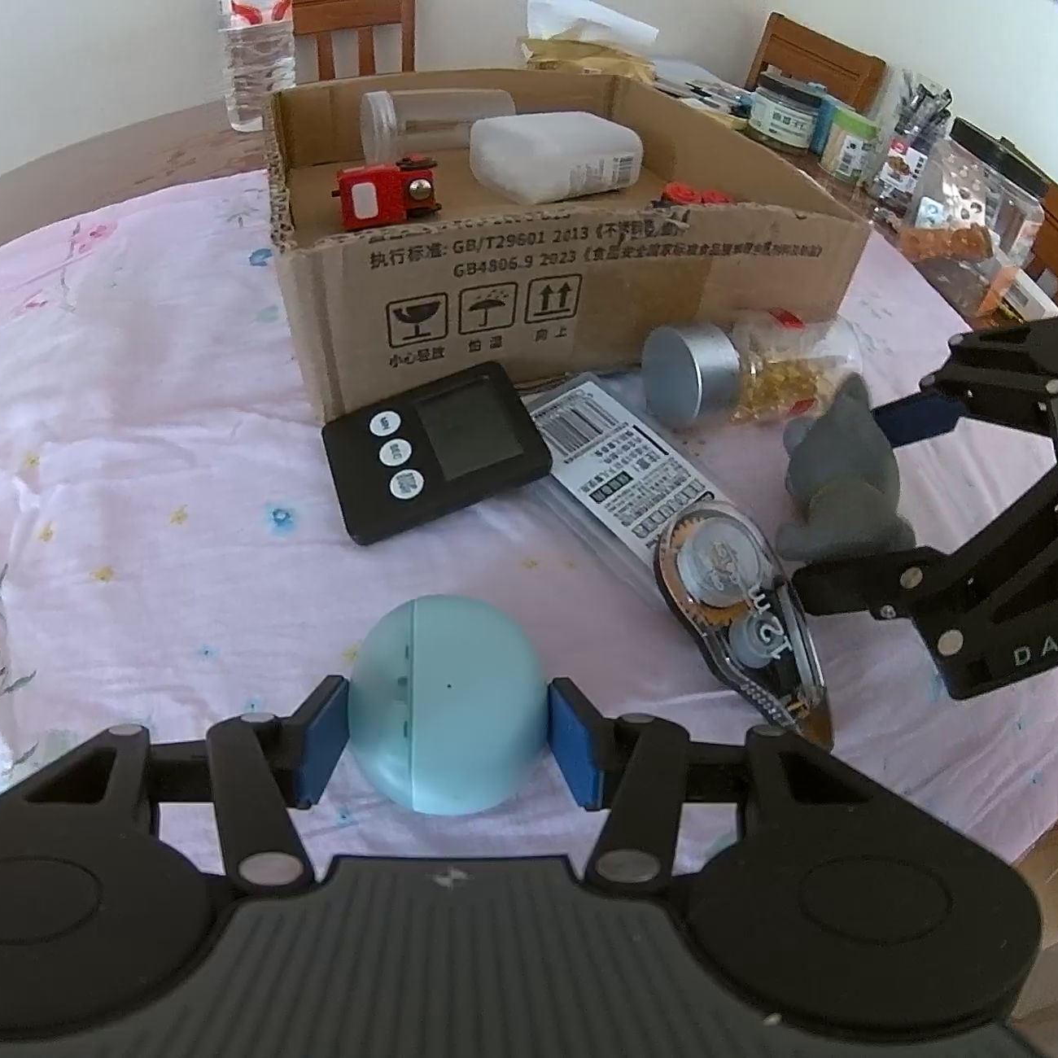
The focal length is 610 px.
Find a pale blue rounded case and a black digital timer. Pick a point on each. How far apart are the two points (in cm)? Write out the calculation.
Pale blue rounded case: pixel (448, 684), depth ≈ 13.6 cm
Black digital timer: pixel (438, 451), depth ≈ 19.4 cm
Gap across the image ≈ 6.2 cm
Depth gap = 19.4 - 13.6 = 5.8 cm
Total distance = √(gap across the image² + depth gap²) = √(6.2² + 5.8²) = 8.5 cm
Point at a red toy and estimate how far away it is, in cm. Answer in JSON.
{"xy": [386, 190], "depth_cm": 24.9}
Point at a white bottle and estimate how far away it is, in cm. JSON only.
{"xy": [553, 154], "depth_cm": 26.5}
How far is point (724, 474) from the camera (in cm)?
21.1
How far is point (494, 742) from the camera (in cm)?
13.1
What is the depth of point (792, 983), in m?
0.038
